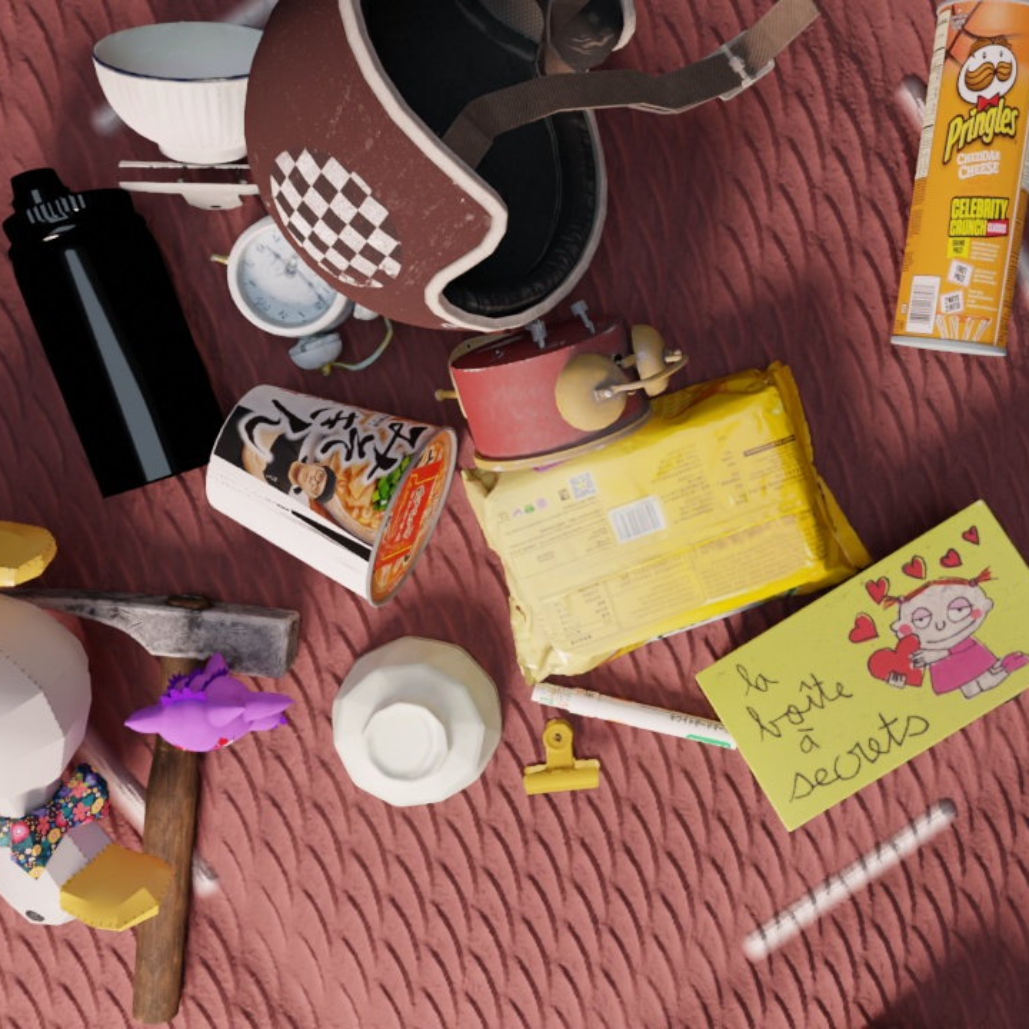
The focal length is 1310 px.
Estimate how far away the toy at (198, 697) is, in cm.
82.1
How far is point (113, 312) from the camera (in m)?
0.784
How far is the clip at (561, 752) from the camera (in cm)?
91.1
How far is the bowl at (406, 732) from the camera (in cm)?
88.1
